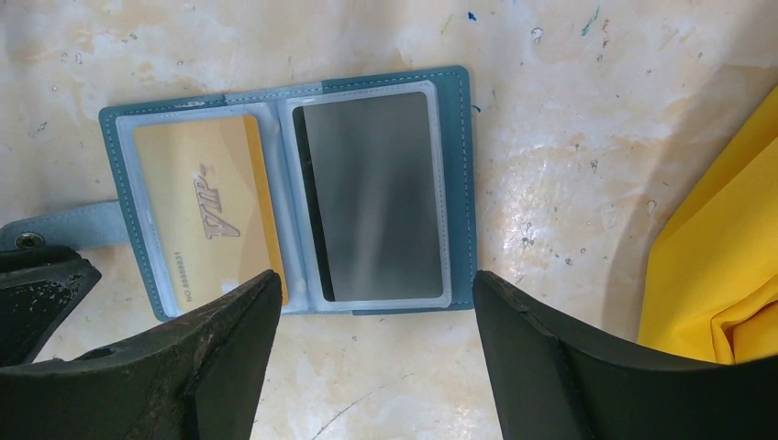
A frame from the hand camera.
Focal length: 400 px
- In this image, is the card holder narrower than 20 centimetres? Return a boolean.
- true
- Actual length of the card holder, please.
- 15.5 centimetres
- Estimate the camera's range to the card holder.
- 15.9 centimetres
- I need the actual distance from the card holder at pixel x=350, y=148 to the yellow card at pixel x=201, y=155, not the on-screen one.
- 6.3 centimetres
